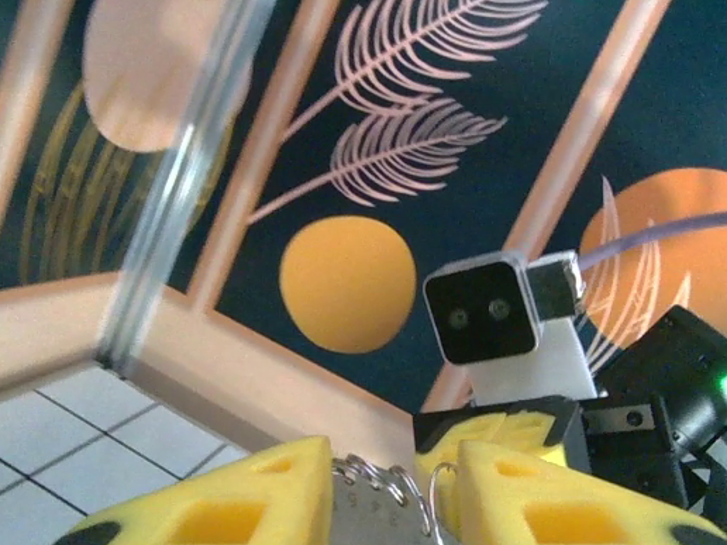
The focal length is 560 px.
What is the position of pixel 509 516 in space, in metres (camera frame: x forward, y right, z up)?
(0.066, 0.017, -0.029)

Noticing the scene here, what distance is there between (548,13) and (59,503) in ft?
2.29

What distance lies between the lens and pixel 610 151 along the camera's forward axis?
24.27 inches

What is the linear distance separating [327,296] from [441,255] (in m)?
0.16

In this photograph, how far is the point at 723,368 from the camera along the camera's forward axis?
0.833ft

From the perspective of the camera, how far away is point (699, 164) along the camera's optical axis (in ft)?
1.95

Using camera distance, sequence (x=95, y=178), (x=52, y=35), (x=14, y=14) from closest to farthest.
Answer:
(x=14, y=14), (x=52, y=35), (x=95, y=178)

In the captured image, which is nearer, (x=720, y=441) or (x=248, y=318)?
(x=720, y=441)

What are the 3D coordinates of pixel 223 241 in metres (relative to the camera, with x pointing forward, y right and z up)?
(0.747, -0.185, 0.041)

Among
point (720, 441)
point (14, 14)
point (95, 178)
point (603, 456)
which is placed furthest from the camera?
point (95, 178)

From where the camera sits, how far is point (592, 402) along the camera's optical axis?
22.2 cm

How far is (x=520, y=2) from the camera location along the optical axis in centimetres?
62.0

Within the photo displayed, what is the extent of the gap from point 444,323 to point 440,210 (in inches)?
17.66

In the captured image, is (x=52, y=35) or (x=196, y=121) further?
(x=196, y=121)

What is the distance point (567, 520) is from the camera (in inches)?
2.84

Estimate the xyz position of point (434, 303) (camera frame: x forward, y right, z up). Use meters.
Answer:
(0.239, 0.031, -0.013)

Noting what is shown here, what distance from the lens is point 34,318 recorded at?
2.063 ft

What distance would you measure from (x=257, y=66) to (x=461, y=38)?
0.26 m

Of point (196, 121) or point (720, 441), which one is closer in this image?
point (720, 441)

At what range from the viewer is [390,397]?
2.352ft

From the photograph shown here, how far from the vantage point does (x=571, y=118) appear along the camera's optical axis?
62.2 centimetres

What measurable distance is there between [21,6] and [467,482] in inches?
20.34

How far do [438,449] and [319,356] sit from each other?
0.56 meters
